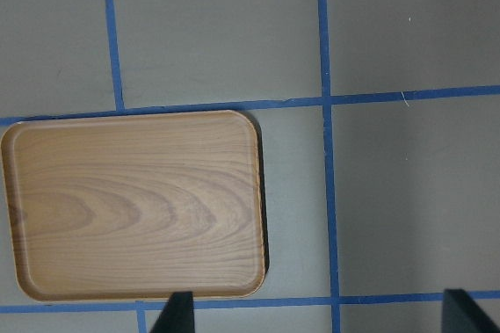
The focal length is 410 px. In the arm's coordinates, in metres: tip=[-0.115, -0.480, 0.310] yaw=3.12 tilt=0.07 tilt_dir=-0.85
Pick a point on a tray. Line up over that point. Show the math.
Tray: at (129, 206)
Spot straight below the gripper: (309, 185)
Error right in the image ≈ -0.219 m
Error up in the image ≈ -0.021 m
Image right, in the arm's axes = (cos(yaw), sin(yaw)) = (cos(3.12), sin(3.12)) = (-1.000, 0.022)
Image up, in the arm's axes = (-sin(yaw), cos(yaw)) = (-0.022, -1.000)
Move = error right × image right + error up × image up = -0.219 × (-1.000, 0.022) + (-0.021) × (-0.022, -1.000) = (0.219, 0.016) m
Target = tip + move = (-0.115, -0.480) + (0.219, 0.016) = (0.104, -0.464) m
Distance to move = √(0.219² + 0.016²) = 0.220 m
Lined up already (within 0.02 m)? 0.220 ≥ 0.02, so no
